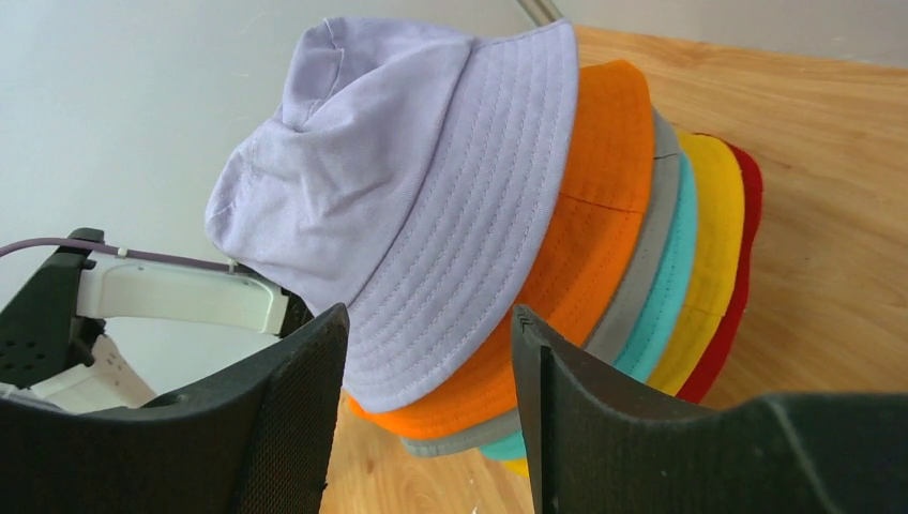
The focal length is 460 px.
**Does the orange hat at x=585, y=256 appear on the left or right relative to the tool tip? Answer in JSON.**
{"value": "right"}

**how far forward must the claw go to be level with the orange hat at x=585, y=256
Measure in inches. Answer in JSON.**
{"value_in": 1.8}

